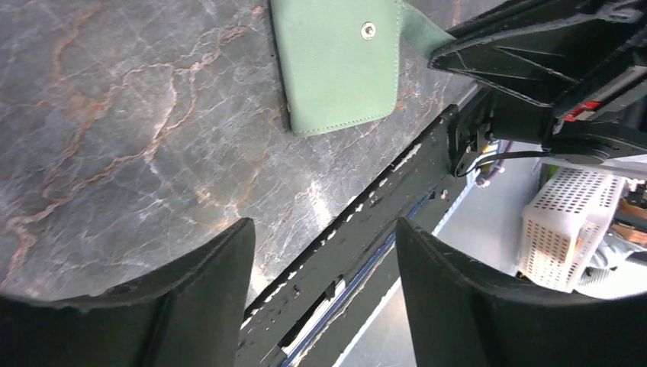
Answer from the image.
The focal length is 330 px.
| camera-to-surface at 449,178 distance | 36.5 cm |
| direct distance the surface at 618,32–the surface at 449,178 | 21.9 cm |
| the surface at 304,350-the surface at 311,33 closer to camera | the surface at 311,33 |
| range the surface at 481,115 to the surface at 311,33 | 26.8 cm |
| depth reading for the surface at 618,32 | 15.7 cm |
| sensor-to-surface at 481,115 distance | 36.8 cm |
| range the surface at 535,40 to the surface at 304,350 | 24.9 cm |
